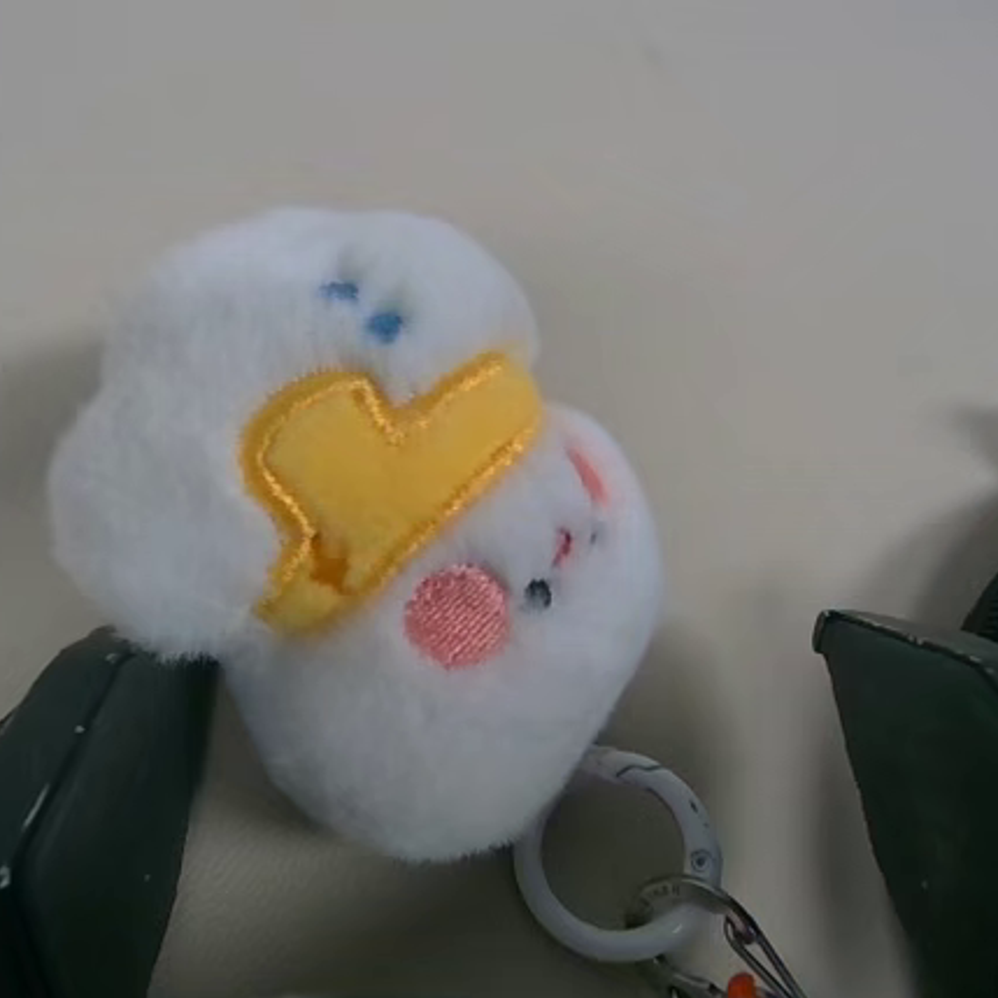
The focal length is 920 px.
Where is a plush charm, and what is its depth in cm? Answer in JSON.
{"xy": [322, 487], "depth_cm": 8.0}
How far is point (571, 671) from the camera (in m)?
0.09
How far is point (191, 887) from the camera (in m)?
0.10
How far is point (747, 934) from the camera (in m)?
0.10
